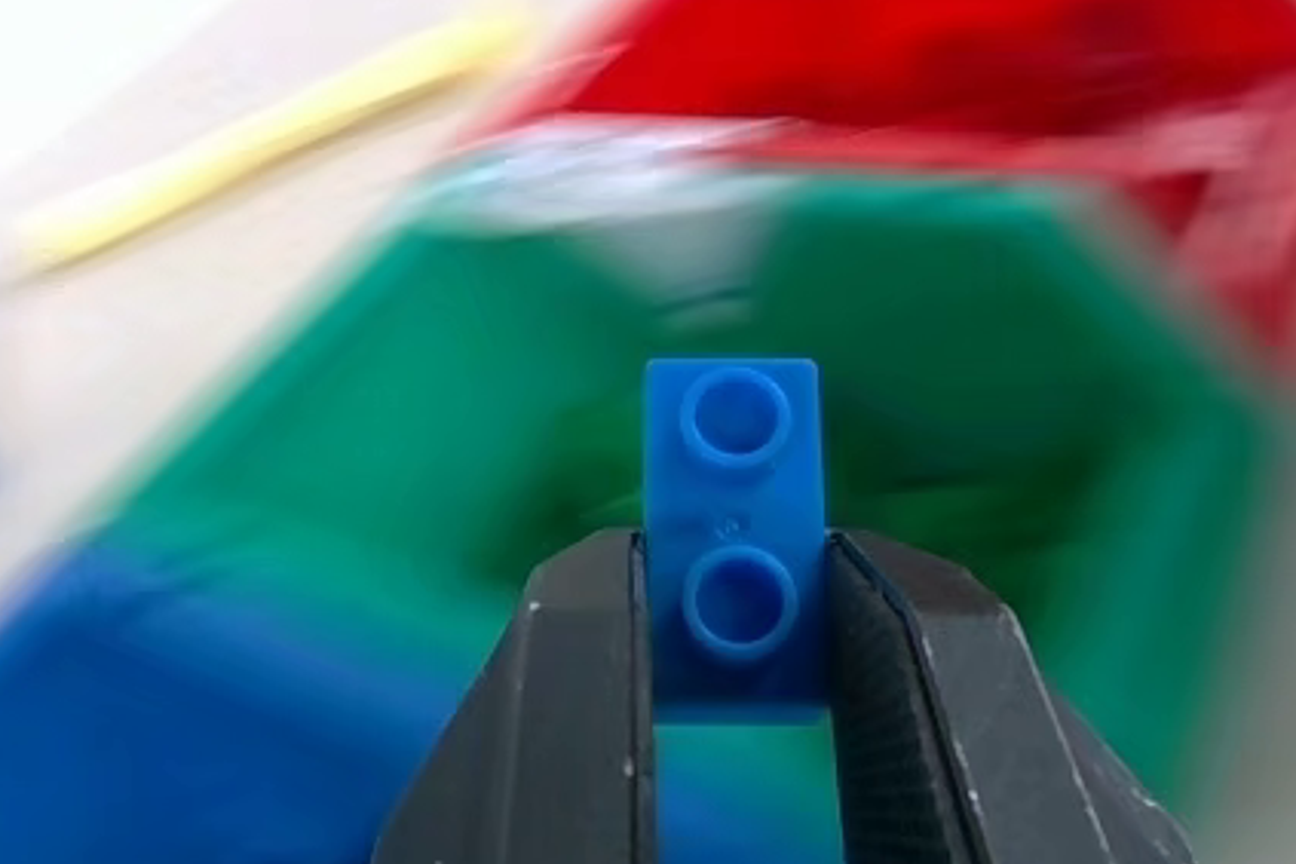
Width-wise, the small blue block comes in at 14 mm.
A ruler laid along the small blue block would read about 29 mm.
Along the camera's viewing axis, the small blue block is 96 mm out.
